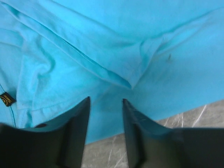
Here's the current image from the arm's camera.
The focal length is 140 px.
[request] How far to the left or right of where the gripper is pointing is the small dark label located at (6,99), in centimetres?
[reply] 12.1 centimetres to the left
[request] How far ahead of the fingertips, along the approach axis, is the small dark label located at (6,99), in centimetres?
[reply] 0.7 centimetres
